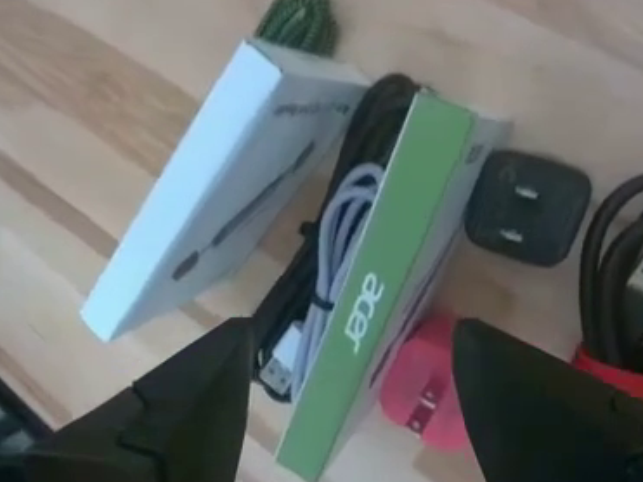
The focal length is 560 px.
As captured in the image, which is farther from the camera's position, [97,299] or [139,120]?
[139,120]

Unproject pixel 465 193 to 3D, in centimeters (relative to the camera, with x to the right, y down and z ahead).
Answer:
(4.3, -1.4, 17.2)

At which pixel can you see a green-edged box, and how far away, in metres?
[389, 281], 0.147 metres

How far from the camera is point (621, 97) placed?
0.192 meters

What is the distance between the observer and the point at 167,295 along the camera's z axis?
213 mm

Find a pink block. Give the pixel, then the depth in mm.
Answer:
(425, 397), 190 mm

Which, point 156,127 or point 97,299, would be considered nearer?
point 97,299

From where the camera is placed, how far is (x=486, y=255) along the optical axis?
0.219m

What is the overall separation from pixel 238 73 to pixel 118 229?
169 mm

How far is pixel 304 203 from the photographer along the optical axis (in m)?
0.249

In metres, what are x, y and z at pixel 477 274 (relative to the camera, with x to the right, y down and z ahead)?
(0.060, 0.013, 0.222)

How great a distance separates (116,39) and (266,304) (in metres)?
0.155

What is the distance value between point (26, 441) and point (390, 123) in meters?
0.322

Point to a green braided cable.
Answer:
(295,9)

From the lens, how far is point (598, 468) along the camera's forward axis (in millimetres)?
64

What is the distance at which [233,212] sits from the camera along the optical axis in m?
0.202

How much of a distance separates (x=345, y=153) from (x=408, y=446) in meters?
0.130

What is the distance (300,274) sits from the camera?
23.5 centimetres

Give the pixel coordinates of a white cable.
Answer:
(324, 247)

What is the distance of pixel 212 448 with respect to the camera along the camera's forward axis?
0.077 meters

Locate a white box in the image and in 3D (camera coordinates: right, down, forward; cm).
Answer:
(198, 195), at (-3.8, -1.4, 17.1)

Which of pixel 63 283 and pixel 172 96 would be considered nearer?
pixel 172 96

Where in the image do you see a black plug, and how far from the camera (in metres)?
[527, 203], 0.170 metres
